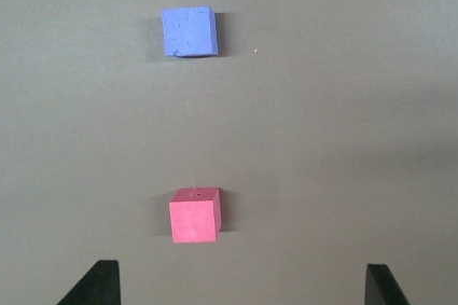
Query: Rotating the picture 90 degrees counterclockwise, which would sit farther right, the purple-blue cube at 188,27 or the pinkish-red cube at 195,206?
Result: the pinkish-red cube
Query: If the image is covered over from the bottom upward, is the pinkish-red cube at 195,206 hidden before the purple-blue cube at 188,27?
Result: yes
